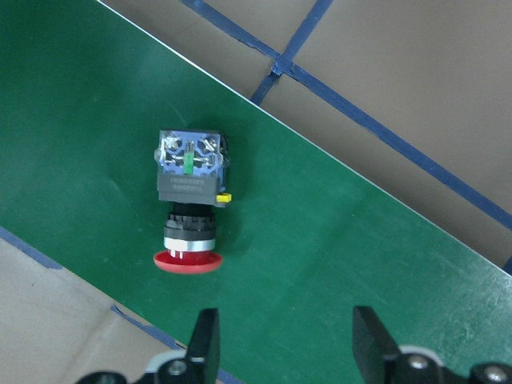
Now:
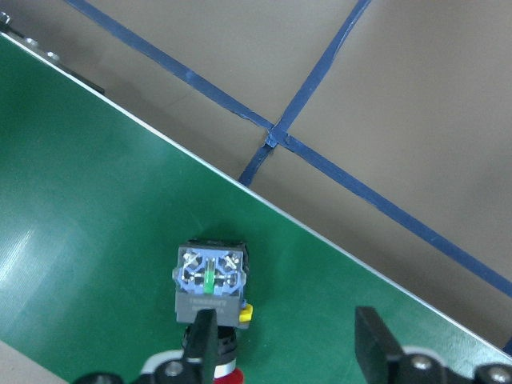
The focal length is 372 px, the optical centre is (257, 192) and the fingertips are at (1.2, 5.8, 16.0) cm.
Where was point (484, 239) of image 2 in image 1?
[482, 170]
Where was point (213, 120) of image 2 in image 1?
[220, 48]
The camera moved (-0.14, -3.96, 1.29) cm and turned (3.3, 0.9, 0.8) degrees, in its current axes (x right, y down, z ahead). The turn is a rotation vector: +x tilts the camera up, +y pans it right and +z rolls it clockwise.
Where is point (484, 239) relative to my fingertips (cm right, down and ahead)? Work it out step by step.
Same point in image 1: (482, 170)
Lens distortion: small
Corrected for the turn = (482, 170) rotated by (-3.3, -0.9, -0.8) degrees = (473, 188)
Parallax in y = 188 - 239 = -51 px
Pixels from centre = 188 - 192 = -4 px
Depth = (focal length * move down - pixels from centre * move ahead) / parallax = (372 * (-3.96) - (-4) * 1.29) / (-51) = (-1473.12 - (-5.16)) / (-51) = -1467.96 / (-51) = 28.8 cm
Right of the camera = (x - centre x) * depth / focal length = (484 - 257) * 28.8 / 372 = 17.6 cm
Down from the camera = (y - centre y) * depth / focal length = (239 - 192) * 28.8 / 372 = 3.6 cm
From the fingertips = (right, down, depth) - fingertips = (17.6, 3.6, 28.8) - (1.2, 5.8, 16.0) = (16.4, -2.2, 12.8) cm
Would the fingertips close on that exact spot? no
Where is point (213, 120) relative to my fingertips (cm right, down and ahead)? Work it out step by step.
Same point in image 1: (220, 48)
Lens distortion: small
Corrected for the turn = (220, 48) rotated by (-3.3, -0.9, -0.8) degrees = (213, 72)
Parallax in y = 72 - 120 = -48 px
Pixels from centre = 72 - 192 = -120 px
Depth = (focal length * move down - pixels from centre * move ahead) / parallax = (372 * (-3.96) - (-120) * 1.29) / (-48) = (-1473.12 - (-154.8)) / (-48) = -1318.32 / (-48) = 27.5 cm
Right of the camera = (x - centre x) * depth / focal length = (213 - 257) * 27.5 / 372 = -3.3 cm
Down from the camera = (y - centre y) * depth / focal length = (120 - 192) * 27.5 / 372 = -5.3 cm
From the fingertips = (right, down, depth) - fingertips = (-3.3, -5.3, 27.5) - (1.2, 5.8, 16.0) = (-4.5, -11.1, 11.5) cm
Would the fingertips close on that exact spot? no
